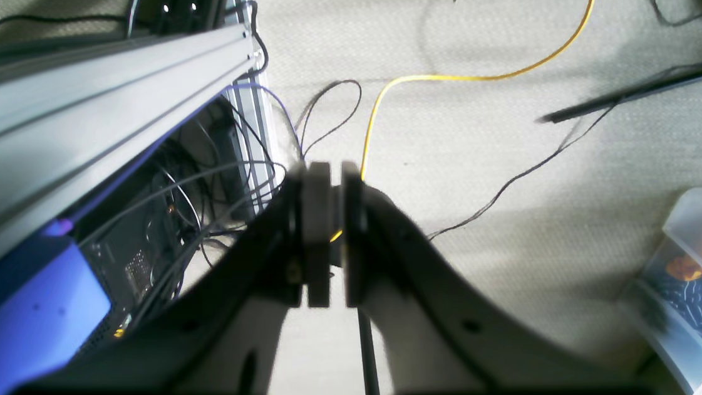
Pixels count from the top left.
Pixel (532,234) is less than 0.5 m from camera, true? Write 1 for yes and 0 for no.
0

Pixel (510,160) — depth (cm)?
69.7 cm.

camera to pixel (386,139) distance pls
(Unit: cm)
66.3 cm.

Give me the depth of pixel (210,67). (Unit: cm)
37.6 cm.

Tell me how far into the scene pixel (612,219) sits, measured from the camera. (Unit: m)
0.779 m.

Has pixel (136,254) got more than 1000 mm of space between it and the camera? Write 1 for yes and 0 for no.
0

